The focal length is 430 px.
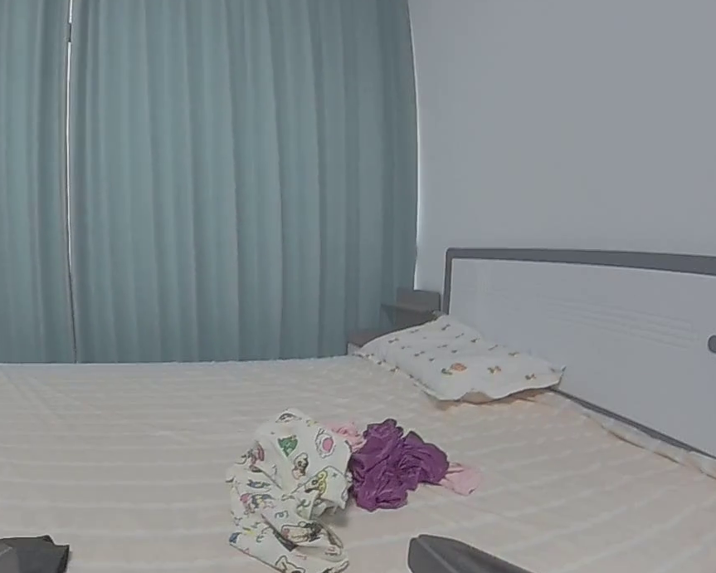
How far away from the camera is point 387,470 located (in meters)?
0.76

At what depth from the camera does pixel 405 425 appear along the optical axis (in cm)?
106.8

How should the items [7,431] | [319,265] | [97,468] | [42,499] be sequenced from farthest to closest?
[319,265] > [7,431] > [97,468] > [42,499]

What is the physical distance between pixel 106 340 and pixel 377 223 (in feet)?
4.66

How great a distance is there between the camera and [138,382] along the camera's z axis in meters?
1.26

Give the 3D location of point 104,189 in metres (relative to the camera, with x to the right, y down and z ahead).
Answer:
(-1.081, -0.459, 1.655)

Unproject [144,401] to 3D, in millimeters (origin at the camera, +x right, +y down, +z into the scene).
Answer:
(-586, 324, 1075)

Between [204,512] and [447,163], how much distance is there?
1.79 meters

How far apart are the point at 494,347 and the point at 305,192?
3.542 feet

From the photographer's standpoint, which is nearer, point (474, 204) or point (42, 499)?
point (42, 499)

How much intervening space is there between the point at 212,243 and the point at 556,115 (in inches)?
56.44

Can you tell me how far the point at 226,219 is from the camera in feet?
6.20

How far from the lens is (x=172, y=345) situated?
1819 mm

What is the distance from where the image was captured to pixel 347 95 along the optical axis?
2.06 meters

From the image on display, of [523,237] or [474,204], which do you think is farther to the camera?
[474,204]

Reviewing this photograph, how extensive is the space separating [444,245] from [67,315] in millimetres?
1753

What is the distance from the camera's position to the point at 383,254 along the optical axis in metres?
2.23

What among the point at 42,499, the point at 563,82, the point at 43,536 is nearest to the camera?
the point at 43,536

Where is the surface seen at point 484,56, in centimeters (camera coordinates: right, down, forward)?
(54.6, -90.1, 169.7)

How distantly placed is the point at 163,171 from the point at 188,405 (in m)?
1.16

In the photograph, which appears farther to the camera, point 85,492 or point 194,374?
point 194,374

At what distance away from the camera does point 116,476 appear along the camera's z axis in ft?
2.15

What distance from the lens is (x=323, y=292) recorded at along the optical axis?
210.3cm
